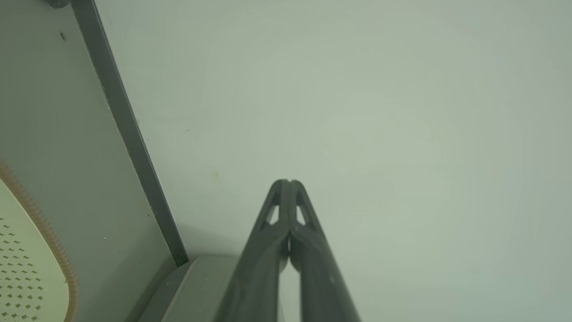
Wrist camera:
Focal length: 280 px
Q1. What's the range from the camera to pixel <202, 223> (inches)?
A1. 31.3 in or so.

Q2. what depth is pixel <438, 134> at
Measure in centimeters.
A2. Roughly 60.5 cm.

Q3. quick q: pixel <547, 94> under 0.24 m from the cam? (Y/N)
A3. N

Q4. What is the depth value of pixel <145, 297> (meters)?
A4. 0.726 m or so.

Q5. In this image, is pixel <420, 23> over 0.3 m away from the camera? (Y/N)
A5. Y

